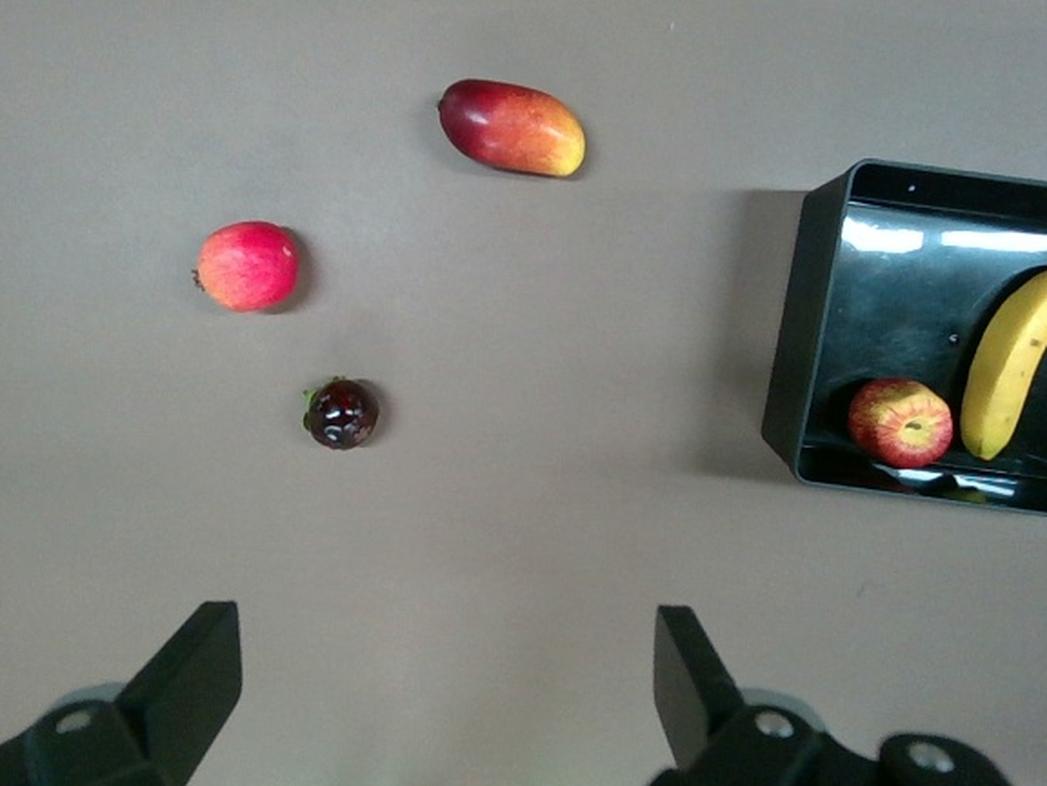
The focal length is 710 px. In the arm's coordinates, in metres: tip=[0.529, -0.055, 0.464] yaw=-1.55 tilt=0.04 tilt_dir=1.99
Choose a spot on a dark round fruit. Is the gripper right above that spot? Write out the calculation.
Dark round fruit: at (340, 415)
Spot straight below the gripper: (501, 389)
Error right in the picture ≈ -0.134 m
Error up in the picture ≈ -0.013 m
Picture right, in the arm's axes = (cos(yaw), sin(yaw)) = (cos(-1.55), sin(-1.55)) = (0.021, -1.000)
Picture up, in the arm's axes = (-sin(yaw), cos(yaw)) = (1.000, 0.021)
Move = error right * picture right + error up * picture up = -0.134 * (0.021, -1.000) + (-0.013) * (1.000, 0.021) = (-0.016, 0.134) m
New position = tip + move = (0.529, -0.055) + (-0.016, 0.134) = (0.513, 0.079) m
Distance to move = sqrt((-0.016)^2 + 0.134^2) = 0.135 m
Lined up (within 0.02 m)? 0.135 >= 0.02, so no
